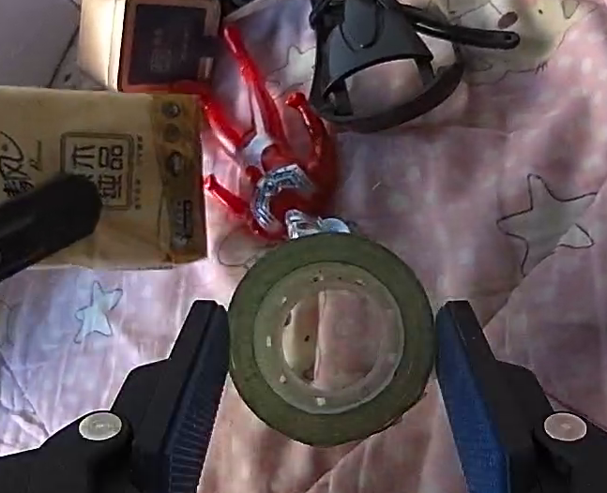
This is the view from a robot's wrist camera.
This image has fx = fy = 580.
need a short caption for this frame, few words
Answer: Gripper jaws around a tape roll
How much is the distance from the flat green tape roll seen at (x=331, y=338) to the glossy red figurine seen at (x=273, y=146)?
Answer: 6.7 cm
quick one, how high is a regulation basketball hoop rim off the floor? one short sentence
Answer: A regulation basketball rim is 10 feet (about 3.05 m) above the floor.
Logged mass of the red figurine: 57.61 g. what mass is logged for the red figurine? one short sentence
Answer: The red figurine's logged mass is 57.61 g.
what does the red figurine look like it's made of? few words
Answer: Shiny molded plastic
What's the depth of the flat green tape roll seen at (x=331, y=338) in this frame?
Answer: 16.3 cm
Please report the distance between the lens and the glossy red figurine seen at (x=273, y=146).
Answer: 18.8 cm
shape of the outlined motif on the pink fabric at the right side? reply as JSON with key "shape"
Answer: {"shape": "star"}
